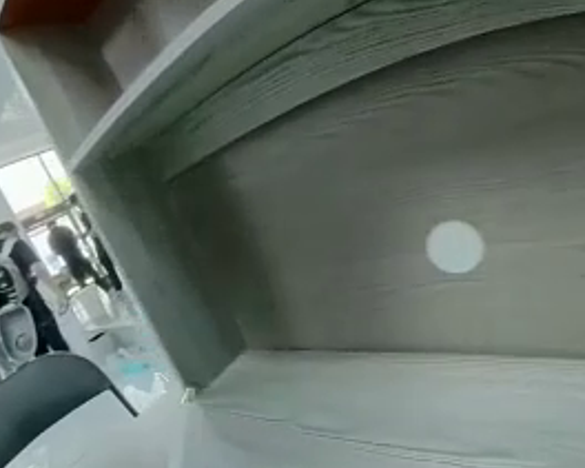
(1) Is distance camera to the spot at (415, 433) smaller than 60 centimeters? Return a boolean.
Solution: true
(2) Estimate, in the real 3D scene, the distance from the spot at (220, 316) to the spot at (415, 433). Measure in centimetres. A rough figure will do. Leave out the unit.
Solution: 31
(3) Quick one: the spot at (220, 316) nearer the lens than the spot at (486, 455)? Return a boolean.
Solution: false
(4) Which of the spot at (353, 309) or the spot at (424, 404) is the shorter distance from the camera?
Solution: spot at (424, 404)
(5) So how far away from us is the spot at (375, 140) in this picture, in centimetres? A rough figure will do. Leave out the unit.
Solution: 34
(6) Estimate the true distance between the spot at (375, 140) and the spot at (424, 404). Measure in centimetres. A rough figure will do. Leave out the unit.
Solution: 24
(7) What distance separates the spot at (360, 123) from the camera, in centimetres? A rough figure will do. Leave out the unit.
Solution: 34
